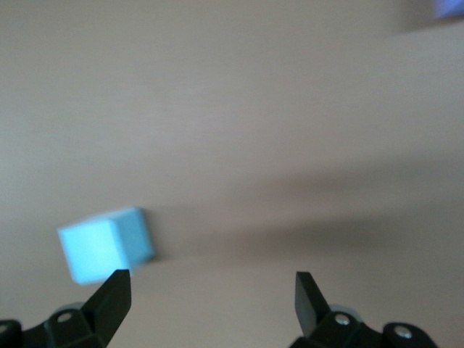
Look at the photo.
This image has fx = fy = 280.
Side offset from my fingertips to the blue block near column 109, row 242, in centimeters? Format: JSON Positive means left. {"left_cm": 11.4}
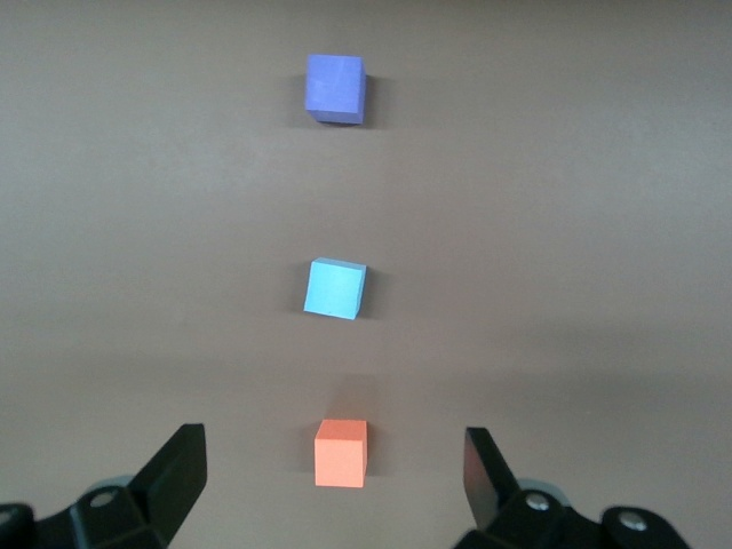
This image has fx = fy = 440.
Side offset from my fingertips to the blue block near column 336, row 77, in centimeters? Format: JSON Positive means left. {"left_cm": 2.1}
